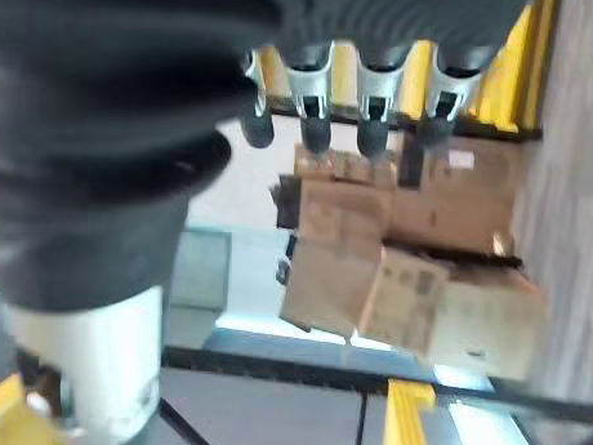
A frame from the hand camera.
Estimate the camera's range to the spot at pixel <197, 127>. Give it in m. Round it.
Close to 0.07 meters.

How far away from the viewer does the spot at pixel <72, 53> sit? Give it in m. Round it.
0.06 meters, roughly.

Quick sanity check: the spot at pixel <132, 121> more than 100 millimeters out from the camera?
nope

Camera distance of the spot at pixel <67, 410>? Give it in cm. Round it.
Depth: 14 centimeters.

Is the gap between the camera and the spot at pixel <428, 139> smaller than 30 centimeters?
yep

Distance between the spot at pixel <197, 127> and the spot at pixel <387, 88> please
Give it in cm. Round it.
Somewhere around 10 centimeters.

